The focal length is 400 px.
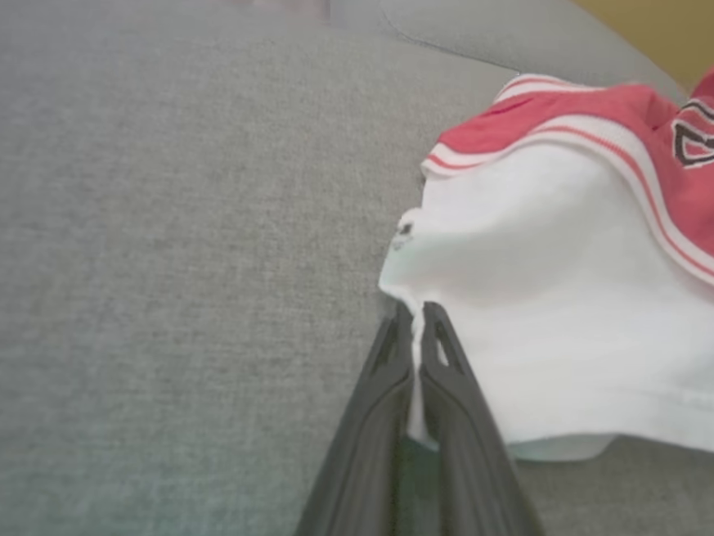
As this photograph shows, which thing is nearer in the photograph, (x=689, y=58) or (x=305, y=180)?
(x=305, y=180)

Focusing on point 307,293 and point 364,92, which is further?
point 364,92

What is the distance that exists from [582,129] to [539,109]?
0.047 metres

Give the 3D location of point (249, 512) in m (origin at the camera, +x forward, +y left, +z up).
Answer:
(0.077, 0.020, -0.047)

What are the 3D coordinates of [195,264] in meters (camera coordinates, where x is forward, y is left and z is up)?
(0.111, 0.042, 0.001)

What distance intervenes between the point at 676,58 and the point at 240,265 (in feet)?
3.019

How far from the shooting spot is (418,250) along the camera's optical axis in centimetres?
10.7

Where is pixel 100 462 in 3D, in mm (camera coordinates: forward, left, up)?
(79, 48, -37)

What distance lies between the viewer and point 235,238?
4.69 inches

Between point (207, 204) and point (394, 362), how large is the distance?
0.078m

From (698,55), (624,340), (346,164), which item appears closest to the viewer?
(624,340)

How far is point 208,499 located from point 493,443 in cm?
5.5

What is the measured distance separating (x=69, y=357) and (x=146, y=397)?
0.75 inches

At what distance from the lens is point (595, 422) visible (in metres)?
0.085

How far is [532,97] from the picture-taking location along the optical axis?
17.1 centimetres

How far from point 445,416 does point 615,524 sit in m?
0.058

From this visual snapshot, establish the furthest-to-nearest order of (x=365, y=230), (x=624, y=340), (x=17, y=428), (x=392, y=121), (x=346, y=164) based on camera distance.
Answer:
(x=392, y=121) → (x=346, y=164) → (x=365, y=230) → (x=624, y=340) → (x=17, y=428)

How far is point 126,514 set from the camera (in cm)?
7.5

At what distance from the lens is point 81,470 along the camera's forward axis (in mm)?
78

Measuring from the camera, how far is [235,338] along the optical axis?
0.099m

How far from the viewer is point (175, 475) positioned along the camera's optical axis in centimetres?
8.0

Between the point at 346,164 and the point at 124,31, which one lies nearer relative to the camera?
the point at 346,164

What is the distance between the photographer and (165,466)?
0.264 feet
